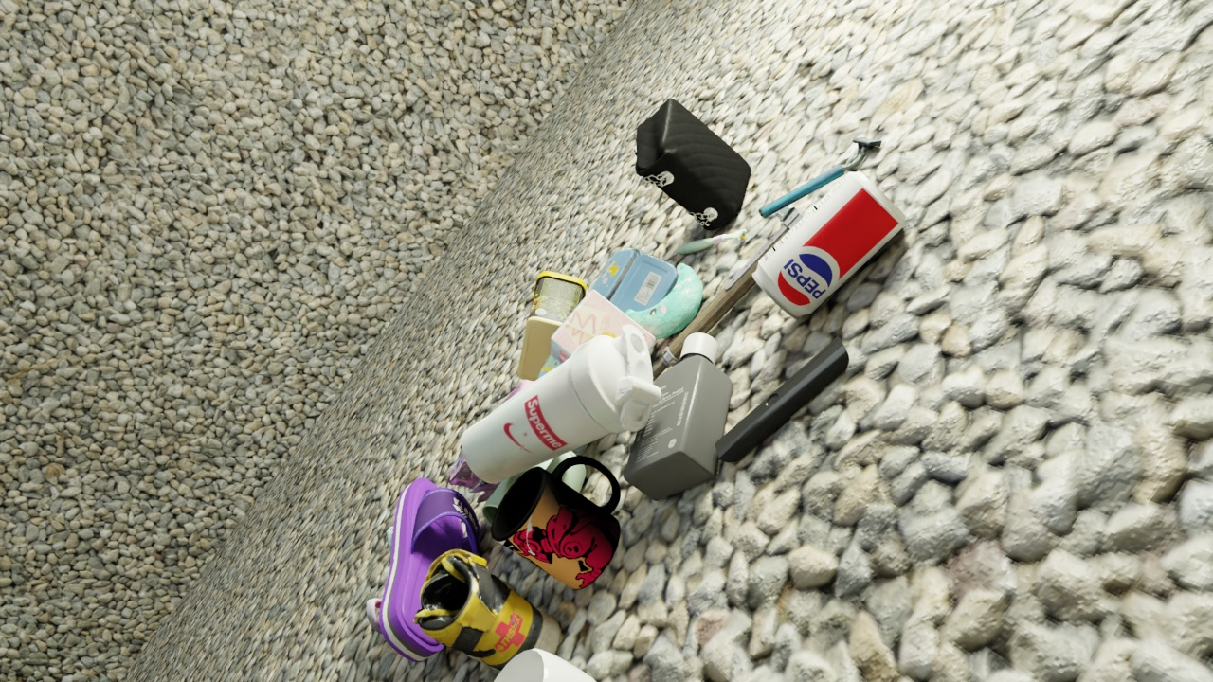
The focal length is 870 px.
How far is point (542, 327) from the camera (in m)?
1.197
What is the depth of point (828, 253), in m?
0.762
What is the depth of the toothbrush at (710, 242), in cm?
110.2
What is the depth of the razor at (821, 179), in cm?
93.1
